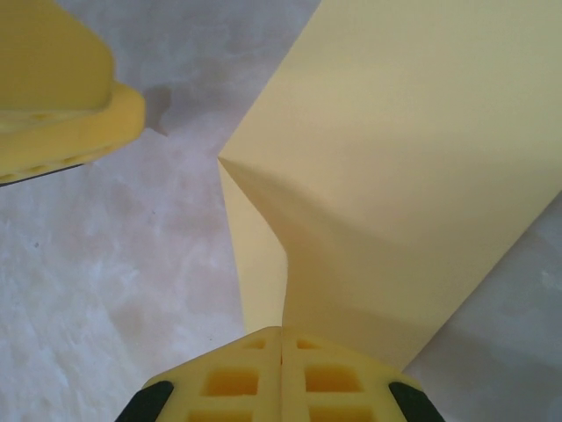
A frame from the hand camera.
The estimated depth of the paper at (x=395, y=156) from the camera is 5 in.
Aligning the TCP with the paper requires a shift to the right.
